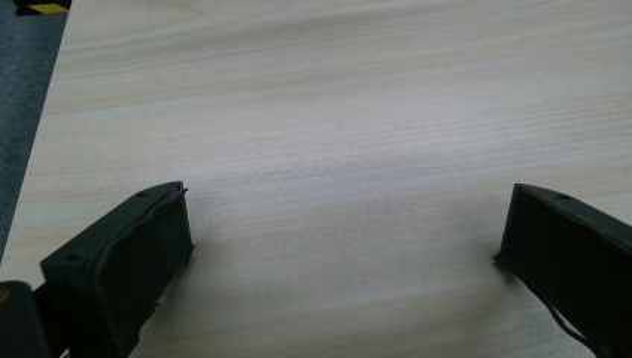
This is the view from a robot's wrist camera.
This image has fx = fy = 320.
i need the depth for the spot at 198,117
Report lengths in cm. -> 12.6 cm
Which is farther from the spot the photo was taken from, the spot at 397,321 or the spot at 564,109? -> the spot at 564,109
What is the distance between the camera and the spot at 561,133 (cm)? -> 12.0 cm
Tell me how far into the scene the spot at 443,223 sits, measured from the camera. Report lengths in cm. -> 10.7 cm
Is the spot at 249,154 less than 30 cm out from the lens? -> yes
